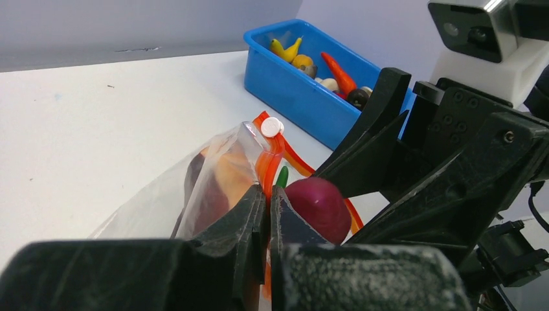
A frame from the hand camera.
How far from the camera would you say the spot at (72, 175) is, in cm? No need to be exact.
38
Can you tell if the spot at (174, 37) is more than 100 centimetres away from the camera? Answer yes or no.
no
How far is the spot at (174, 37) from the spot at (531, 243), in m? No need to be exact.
0.80
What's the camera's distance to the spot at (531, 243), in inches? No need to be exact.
16
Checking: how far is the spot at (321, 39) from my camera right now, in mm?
787
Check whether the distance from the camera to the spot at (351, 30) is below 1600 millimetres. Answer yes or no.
yes
